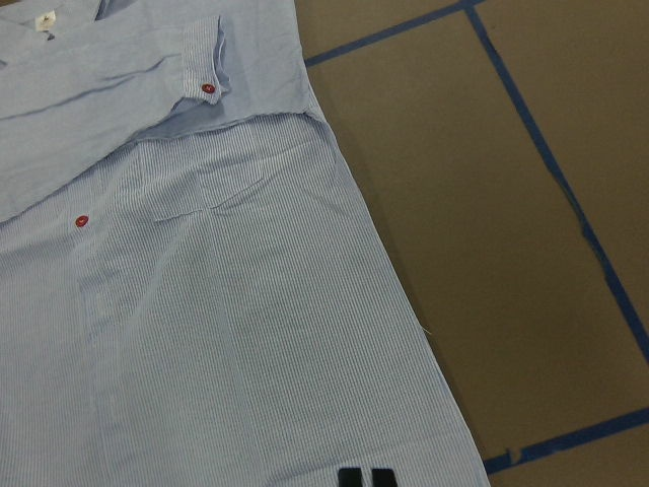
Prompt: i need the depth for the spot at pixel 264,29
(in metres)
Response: 0.484 metres.

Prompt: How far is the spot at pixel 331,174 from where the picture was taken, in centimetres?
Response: 43.4 centimetres.

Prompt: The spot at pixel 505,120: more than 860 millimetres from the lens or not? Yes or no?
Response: No.

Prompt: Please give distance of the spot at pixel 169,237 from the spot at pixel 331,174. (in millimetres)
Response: 162 millimetres.

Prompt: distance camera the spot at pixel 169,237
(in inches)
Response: 17.3 inches.

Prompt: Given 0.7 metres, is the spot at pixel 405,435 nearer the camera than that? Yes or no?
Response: Yes.

